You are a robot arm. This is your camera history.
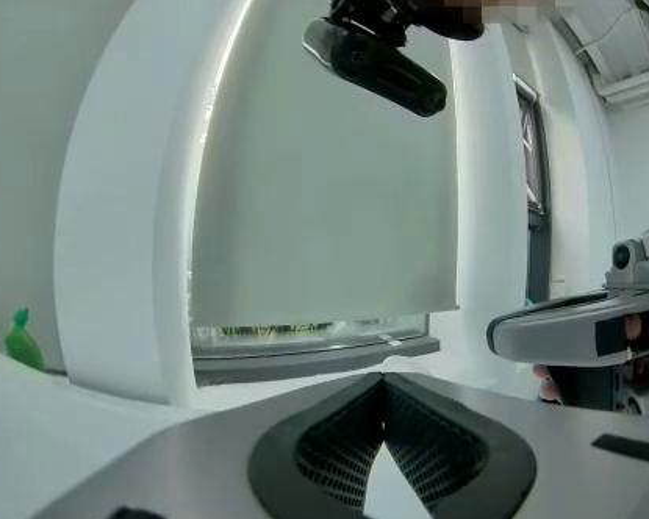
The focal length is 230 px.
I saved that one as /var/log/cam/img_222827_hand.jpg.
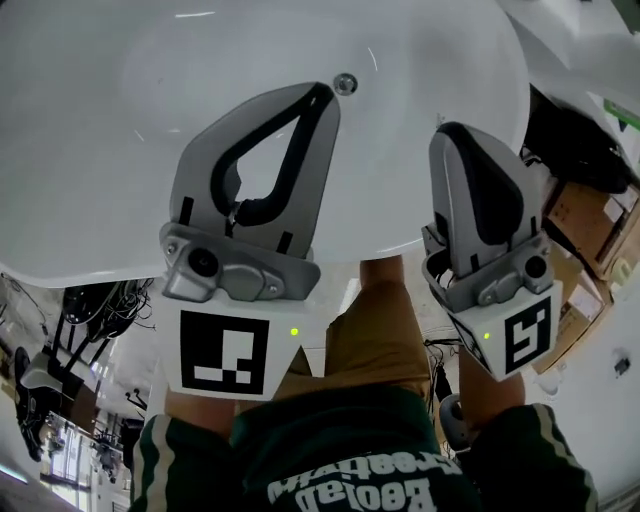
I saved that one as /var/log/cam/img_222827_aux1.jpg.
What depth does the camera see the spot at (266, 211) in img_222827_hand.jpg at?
Approx. 53.4 centimeters.

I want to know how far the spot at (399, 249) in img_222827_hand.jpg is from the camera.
Approx. 61.6 centimeters.

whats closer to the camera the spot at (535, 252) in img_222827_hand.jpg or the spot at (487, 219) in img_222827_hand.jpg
The spot at (487, 219) in img_222827_hand.jpg.

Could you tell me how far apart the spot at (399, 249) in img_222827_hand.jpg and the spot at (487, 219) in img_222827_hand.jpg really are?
Approx. 28.1 centimeters.

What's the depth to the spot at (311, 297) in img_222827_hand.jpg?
Approx. 55.9 centimeters.

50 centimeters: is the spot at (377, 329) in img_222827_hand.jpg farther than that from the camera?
Yes.

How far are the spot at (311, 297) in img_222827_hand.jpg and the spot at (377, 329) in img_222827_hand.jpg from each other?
Approx. 44.5 centimeters.

